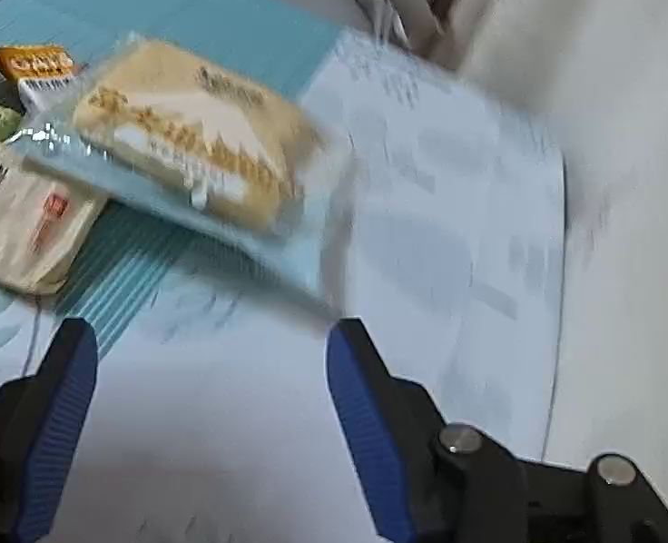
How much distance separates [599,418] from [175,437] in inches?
7.29

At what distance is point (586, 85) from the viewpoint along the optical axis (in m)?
0.396

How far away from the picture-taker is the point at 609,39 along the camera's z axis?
1.195ft

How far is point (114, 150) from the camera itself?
8.91 inches

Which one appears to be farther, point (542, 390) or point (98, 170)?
point (542, 390)

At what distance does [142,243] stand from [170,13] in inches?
8.21

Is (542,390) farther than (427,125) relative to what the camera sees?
No

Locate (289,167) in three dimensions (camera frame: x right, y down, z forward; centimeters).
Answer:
(-2.1, -4.9, 26.2)

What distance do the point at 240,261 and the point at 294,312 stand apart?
3.6 cm

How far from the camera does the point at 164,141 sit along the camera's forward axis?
230 mm

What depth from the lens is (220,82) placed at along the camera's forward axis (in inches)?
11.18

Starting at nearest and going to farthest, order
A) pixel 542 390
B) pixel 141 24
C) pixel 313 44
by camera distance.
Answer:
pixel 542 390, pixel 141 24, pixel 313 44

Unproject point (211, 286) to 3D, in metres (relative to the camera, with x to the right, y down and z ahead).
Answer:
(-0.056, 0.007, 0.251)

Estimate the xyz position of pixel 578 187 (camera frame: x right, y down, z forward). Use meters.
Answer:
(0.182, -0.054, 0.381)

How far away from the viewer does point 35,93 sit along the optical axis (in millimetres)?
245

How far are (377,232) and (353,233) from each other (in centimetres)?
1.5

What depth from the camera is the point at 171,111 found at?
0.246 metres

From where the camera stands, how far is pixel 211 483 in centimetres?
20.4

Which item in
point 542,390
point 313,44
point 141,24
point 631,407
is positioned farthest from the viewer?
point 313,44

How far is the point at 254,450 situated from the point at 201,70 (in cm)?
19.8

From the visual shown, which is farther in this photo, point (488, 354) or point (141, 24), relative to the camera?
point (141, 24)

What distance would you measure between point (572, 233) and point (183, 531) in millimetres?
298

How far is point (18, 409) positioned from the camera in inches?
3.18
